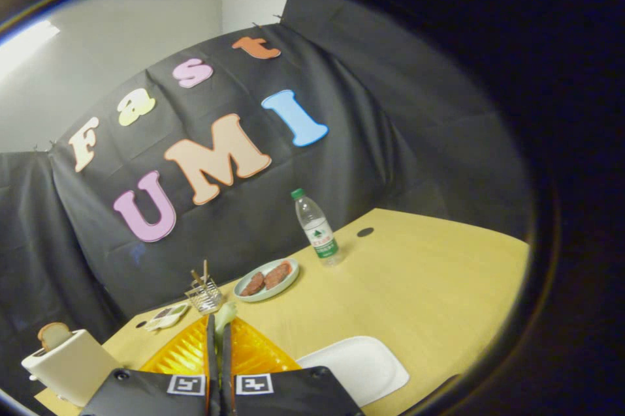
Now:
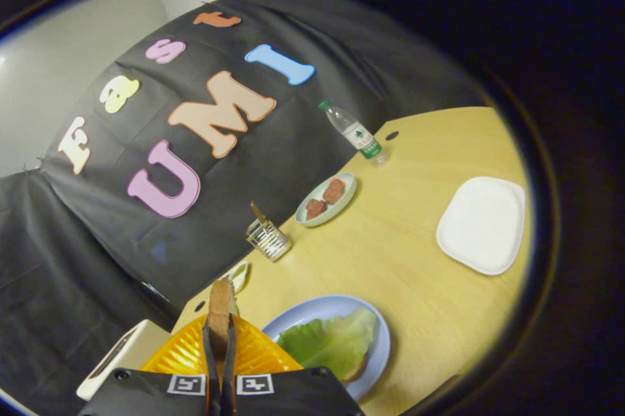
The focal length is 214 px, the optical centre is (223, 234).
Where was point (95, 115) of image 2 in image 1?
[108, 122]
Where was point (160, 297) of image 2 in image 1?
[115, 304]
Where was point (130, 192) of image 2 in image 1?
[116, 206]
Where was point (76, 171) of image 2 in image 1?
[77, 168]
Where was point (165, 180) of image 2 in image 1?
[147, 207]
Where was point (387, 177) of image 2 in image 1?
[325, 279]
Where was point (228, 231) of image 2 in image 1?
[186, 269]
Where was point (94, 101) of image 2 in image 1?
[112, 107]
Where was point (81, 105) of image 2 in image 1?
[101, 105]
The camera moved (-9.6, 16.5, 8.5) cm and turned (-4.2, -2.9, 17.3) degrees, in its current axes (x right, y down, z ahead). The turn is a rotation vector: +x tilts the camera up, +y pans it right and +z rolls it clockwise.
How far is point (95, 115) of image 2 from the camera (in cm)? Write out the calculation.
In image 1: (108, 122)
Lens distortion: too large to triangulate
Depth by eye ≈ 84.7 cm
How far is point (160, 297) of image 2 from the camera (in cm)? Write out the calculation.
In image 1: (115, 304)
Lens distortion: too large to triangulate
Depth by eye ≈ 103.0 cm
